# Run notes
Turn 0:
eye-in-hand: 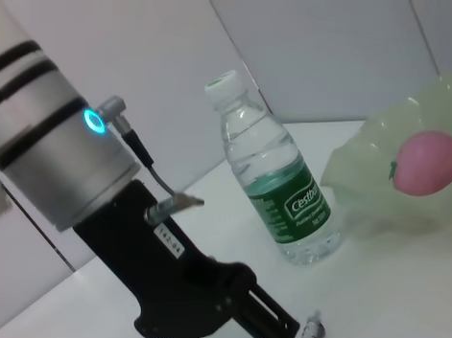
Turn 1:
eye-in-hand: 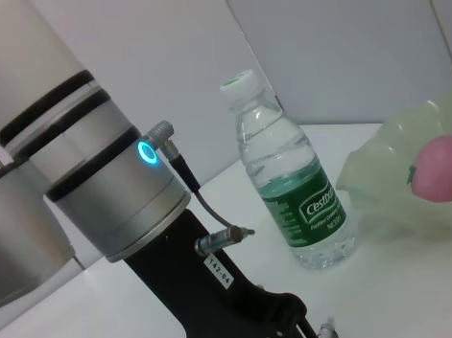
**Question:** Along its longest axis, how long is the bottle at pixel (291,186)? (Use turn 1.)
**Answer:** 0.181 m.

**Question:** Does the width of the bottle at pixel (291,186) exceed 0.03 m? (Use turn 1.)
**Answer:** Yes.

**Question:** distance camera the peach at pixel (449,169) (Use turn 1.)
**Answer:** 0.452 m.

